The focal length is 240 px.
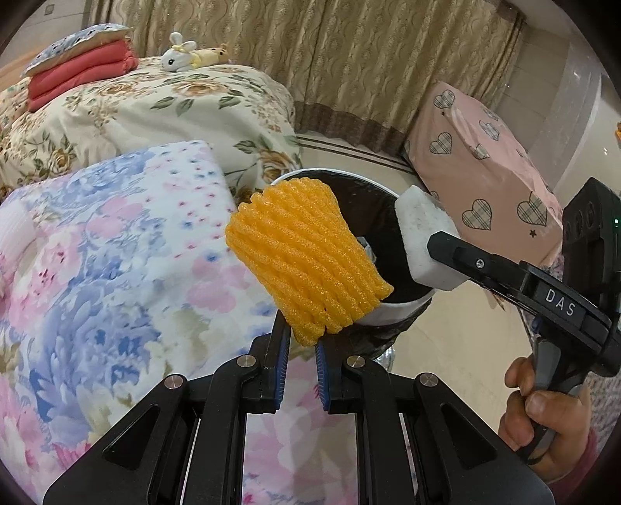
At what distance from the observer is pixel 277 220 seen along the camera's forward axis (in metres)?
0.100

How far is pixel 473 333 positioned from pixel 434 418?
1160mm

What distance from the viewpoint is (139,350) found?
13.8 centimetres

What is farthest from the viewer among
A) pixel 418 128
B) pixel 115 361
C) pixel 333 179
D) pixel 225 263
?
pixel 418 128

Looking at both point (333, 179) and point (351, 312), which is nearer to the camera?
point (351, 312)

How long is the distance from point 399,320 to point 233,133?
61.7 cm

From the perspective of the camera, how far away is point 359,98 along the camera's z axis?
57.99 inches

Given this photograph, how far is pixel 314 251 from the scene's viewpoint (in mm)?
95

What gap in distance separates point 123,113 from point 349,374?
82.3 cm

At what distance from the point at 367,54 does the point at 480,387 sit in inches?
81.32

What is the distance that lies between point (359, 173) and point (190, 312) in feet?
4.946

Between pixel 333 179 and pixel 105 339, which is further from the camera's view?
pixel 333 179

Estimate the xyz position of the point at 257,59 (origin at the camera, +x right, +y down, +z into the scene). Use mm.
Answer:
(-285, -1347, 1220)

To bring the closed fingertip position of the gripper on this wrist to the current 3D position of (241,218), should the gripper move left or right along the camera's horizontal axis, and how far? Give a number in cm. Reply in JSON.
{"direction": "left", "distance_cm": 2.5}

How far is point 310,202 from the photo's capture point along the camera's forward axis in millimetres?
106

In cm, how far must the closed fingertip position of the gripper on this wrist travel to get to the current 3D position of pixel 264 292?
6.9

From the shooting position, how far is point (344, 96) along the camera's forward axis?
4.820 feet

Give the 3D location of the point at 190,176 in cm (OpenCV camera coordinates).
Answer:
(-13.9, -10.2, 27.4)

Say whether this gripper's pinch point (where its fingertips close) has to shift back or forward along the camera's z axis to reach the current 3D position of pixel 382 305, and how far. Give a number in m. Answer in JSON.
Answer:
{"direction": "forward", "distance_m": 0.034}

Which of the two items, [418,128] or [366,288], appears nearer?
[366,288]

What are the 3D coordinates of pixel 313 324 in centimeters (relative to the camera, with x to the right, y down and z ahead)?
(0.6, 2.7, 9.2)

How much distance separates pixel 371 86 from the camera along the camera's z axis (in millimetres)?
1395

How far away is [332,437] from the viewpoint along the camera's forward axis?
0.129 metres

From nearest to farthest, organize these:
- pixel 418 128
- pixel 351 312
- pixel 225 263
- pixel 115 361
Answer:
pixel 351 312 < pixel 115 361 < pixel 225 263 < pixel 418 128

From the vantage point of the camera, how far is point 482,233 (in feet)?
3.542

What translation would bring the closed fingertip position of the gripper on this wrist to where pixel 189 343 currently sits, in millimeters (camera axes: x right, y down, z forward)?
(-79, 29, 23)

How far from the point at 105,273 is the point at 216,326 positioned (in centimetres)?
11.9
